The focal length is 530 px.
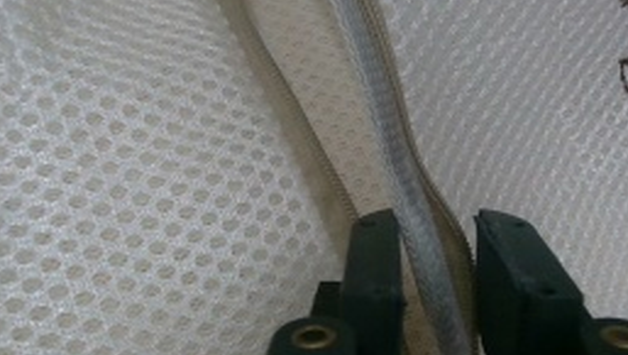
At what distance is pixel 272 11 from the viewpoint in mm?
139

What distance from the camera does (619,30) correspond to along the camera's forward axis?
0.444ft

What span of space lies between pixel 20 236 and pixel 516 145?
10.8cm

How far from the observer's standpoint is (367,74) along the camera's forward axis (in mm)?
97

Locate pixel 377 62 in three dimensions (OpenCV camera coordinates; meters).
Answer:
(0.012, -0.020, 0.096)

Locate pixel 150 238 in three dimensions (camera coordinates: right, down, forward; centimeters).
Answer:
(-3.2, 1.3, 11.1)

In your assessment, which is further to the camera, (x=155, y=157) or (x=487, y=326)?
(x=155, y=157)

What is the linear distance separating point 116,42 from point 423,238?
0.083m

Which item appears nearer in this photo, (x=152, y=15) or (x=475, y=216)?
(x=475, y=216)

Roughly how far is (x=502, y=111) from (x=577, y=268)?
43 millimetres

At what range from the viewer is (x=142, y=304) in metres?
0.107

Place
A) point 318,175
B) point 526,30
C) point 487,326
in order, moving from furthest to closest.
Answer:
point 526,30
point 318,175
point 487,326

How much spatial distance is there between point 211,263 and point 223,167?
2.1cm

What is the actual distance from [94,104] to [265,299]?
57 mm

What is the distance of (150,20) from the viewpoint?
5.27 inches

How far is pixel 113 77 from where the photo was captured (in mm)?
125

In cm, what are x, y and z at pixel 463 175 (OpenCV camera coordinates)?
(3.0, -0.1, 10.4)

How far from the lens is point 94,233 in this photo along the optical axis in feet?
0.362

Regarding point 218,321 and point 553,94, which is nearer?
point 218,321

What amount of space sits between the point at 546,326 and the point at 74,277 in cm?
8.6

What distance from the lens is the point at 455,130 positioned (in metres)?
0.104

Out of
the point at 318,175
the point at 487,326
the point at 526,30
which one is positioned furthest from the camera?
the point at 526,30

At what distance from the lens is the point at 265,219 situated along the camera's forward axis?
108 millimetres
